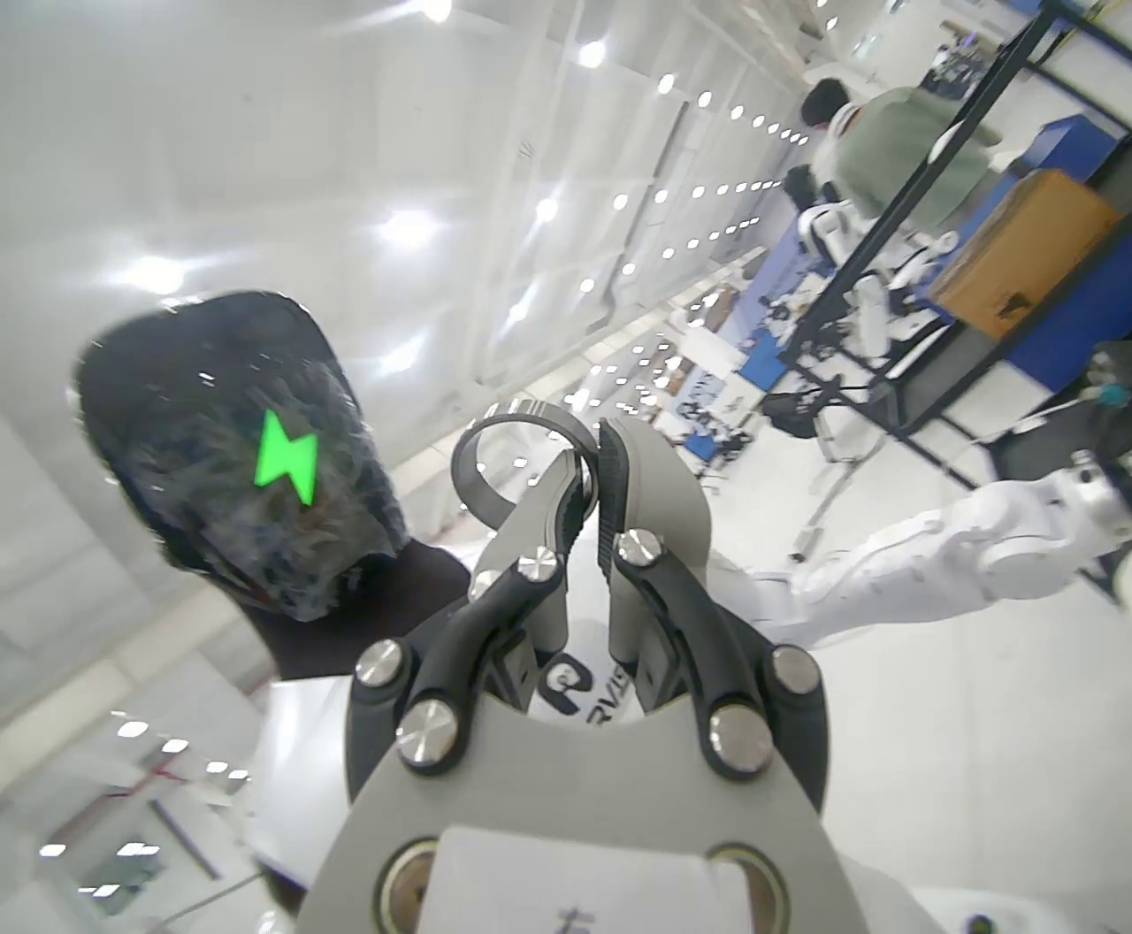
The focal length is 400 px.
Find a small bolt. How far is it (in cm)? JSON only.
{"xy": [638, 546], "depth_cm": 8.4}
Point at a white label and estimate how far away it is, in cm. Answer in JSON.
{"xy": [500, 884], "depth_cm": 4.3}
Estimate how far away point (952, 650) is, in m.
1.241
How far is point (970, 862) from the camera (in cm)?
86.4
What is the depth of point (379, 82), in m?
2.345
